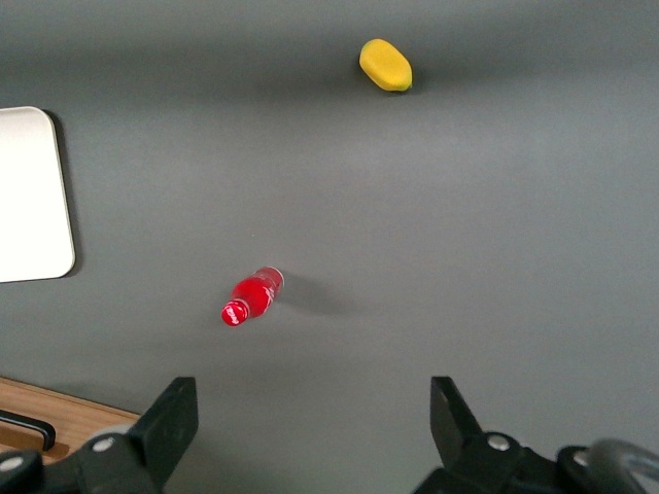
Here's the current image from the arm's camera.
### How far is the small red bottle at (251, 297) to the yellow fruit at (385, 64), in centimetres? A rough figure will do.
Approx. 34 centimetres.

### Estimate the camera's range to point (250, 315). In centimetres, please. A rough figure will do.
Approx. 48 centimetres.

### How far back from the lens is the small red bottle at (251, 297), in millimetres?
Approx. 491 millimetres.

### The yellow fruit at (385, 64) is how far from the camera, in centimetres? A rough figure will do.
Approx. 53 centimetres.

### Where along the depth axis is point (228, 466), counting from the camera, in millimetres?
Approx. 680 millimetres.

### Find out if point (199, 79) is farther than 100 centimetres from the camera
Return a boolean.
False

